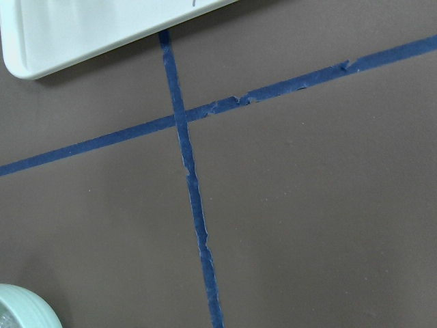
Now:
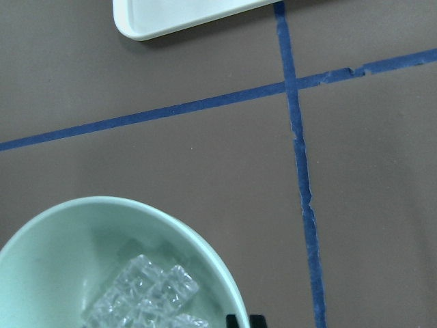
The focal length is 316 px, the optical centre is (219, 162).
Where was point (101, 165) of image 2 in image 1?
[5, 213]
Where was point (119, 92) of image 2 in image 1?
[18, 135]
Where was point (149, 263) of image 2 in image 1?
out of view
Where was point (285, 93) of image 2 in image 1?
[175, 126]
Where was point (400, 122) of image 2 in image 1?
[287, 151]
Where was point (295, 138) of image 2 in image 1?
[188, 174]
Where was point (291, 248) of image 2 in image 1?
[191, 292]
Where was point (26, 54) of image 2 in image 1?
out of view
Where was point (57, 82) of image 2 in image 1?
out of view
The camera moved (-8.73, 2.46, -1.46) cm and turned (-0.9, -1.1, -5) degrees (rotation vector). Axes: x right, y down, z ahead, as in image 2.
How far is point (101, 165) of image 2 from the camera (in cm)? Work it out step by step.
In image 1: (5, 213)
Lens distortion: small
With the camera's turn undone = (5, 213) rotated by (0.9, 1.1, 5) degrees = (11, 189)
Parallax in x = 11 - 101 = -90 px
Pixels from centre = 11 - 219 = -208 px
Depth = (focal length * move right - pixels from centre * move ahead) / parallax = (316 * (-8.73) - (-208) * (-1.46)) / (-90) = (-2758.68 - 303.68) / (-90) = -3062.36 / (-90) = 34.0 cm
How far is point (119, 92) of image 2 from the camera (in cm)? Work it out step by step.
In image 1: (18, 135)
Lens distortion: small
With the camera's turn undone = (18, 135) rotated by (0.9, 1.1, 5) degrees = (29, 113)
Parallax in x = 29 - 119 = -90 px
Pixels from centre = 29 - 219 = -190 px
Depth = (focal length * move right - pixels from centre * move ahead) / parallax = (316 * (-8.73) - (-190) * (-1.46)) / (-90) = (-2758.68 - 277.4) / (-90) = -3036.08 / (-90) = 33.7 cm
